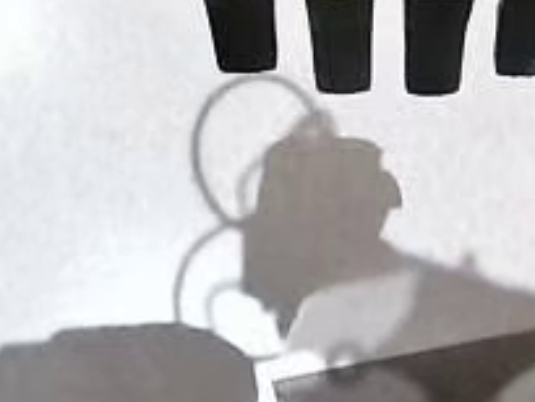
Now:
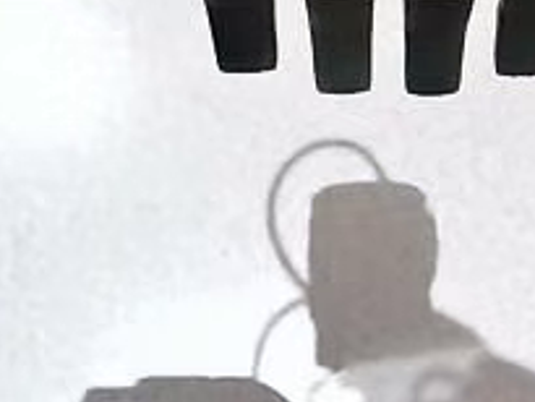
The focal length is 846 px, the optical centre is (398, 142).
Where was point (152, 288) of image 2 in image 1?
[115, 217]
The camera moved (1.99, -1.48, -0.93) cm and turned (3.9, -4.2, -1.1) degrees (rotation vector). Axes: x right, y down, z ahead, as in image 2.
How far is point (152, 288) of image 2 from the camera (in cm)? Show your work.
Match in image 1: (115, 217)
Lens distortion: small
Without the rotation = (115, 217) rotated by (-3.9, 4.2, 1.1) degrees = (179, 268)
Shift in x = 179 - 152 = 27 px
Pixels from centre = 179 - 398 = -219 px
Depth = (focal length * move right - pixels from centre * move ahead) / shift = (846 * 1.99 - (-219) * (-0.93)) / 27 = (1683.54 - 203.67) / 27 = 1479.87 / 27 = 54.8 cm
